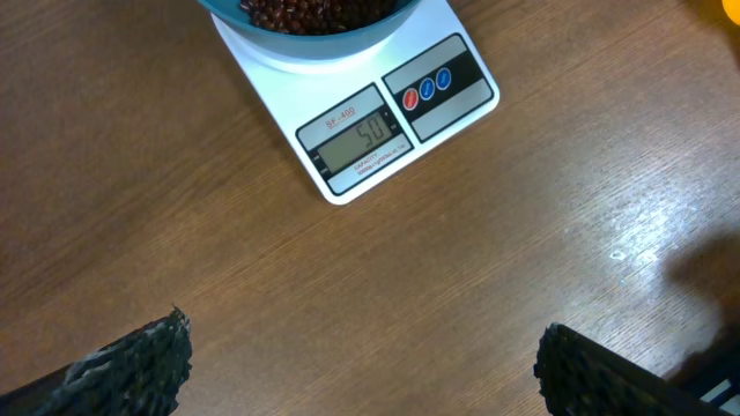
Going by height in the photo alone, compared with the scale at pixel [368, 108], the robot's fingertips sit lower.
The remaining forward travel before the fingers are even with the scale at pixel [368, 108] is 20.3 cm.
